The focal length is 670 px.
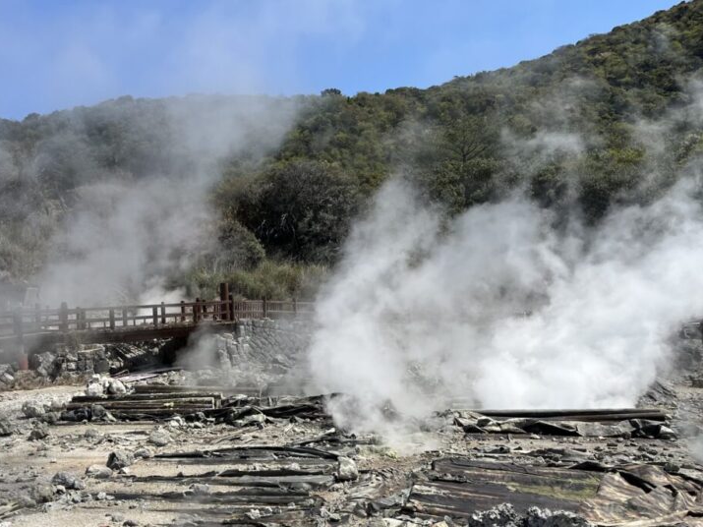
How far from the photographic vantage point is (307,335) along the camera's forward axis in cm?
1967

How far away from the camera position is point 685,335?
16.4 meters

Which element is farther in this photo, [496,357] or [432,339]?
[432,339]

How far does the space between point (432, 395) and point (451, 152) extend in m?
24.5

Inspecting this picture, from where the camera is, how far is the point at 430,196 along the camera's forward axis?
895 inches

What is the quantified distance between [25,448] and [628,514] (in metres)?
8.70

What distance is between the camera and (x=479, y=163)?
29338 millimetres

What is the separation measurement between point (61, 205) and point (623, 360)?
20.7 m

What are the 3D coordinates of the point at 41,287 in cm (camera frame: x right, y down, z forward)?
(-1121, 87, 2425)

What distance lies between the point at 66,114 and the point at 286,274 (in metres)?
10.1

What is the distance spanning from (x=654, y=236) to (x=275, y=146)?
1455 centimetres

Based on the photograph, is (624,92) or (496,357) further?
(624,92)

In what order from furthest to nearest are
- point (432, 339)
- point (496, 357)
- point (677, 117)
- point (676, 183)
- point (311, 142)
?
1. point (677, 117)
2. point (311, 142)
3. point (676, 183)
4. point (432, 339)
5. point (496, 357)

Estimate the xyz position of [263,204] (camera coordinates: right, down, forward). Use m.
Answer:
(-4.43, -2.98, 33.42)

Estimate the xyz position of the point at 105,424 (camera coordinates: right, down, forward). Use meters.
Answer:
(-4.41, 2.88, 12.01)

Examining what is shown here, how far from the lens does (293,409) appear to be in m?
11.5

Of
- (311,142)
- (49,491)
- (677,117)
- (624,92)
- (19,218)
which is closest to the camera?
(49,491)

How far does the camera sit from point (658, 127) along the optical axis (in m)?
36.3

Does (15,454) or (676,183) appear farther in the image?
(676,183)

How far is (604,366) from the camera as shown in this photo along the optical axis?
12642mm

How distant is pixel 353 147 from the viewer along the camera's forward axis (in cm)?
3656

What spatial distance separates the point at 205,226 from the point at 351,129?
11622 millimetres

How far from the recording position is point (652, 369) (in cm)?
1392
